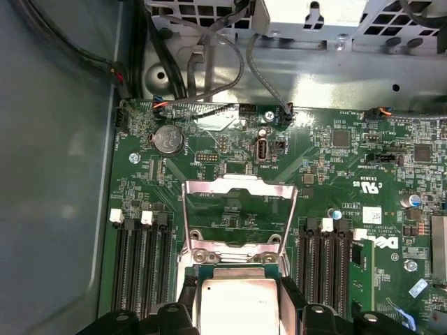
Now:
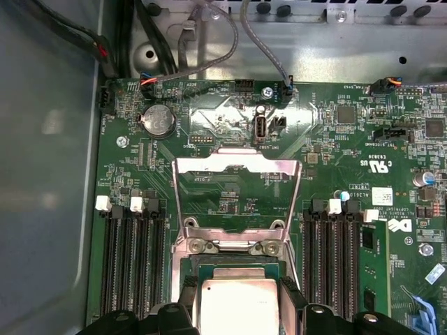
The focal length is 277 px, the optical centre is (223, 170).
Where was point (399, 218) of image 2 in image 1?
[387, 235]
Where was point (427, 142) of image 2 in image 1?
[415, 166]
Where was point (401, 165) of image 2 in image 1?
[390, 186]
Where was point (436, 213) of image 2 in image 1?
[421, 232]
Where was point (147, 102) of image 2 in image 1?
[157, 122]
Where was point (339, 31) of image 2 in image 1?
[337, 58]
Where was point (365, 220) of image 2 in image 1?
[355, 238]
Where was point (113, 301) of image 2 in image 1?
[122, 305]
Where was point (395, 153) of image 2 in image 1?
[385, 176]
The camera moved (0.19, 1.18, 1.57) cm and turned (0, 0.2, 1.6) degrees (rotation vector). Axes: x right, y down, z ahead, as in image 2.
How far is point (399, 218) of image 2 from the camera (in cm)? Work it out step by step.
Same point in image 1: (387, 235)
Lens distortion: small
Corrected for the turn = (387, 235) rotated by (0, -0.2, -1.6) degrees = (387, 230)
Shift in x = 387 − 399 = -12 px
Pixels from centre = 387 − 223 = 164 px
Depth = (focal length × move right − pixels from centre × move ahead) ÷ shift = (277 × 0.19 − 164 × 1.57) ÷ (-12) = (52.63 − 257.48) ÷ (-12) = -204.85 ÷ (-12) = 17.1 cm
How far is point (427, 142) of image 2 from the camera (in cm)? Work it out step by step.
Same point in image 1: (415, 166)
Lens distortion: small
Corrected for the turn = (415, 166) rotated by (0, -0.2, -1.6) degrees = (413, 161)
Shift in y = 161 − 142 = 19 px
Pixels from centre = 161 − 170 = -9 px
Depth = (focal length × move down − pixels from centre × move ahead) ÷ shift = (277 × 1.18 − (-9) × 1.57) ÷ 19 = (326.86 − (-14.13)) ÷ 19 = 340.99 ÷ 19 = 17.9 cm
